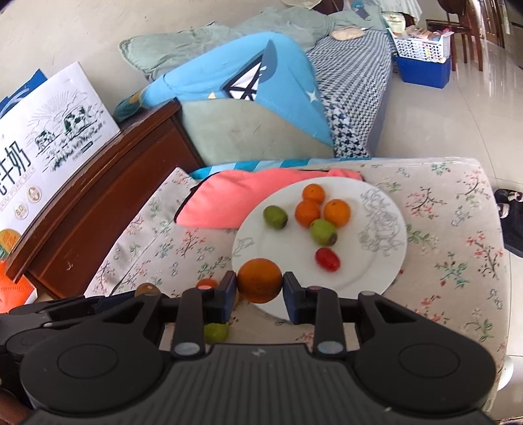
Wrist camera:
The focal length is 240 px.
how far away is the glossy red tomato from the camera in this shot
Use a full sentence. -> The image puts the glossy red tomato at a depth of 237mm.
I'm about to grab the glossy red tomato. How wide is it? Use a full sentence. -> To fit around the glossy red tomato, the fingers should spread 20mm.
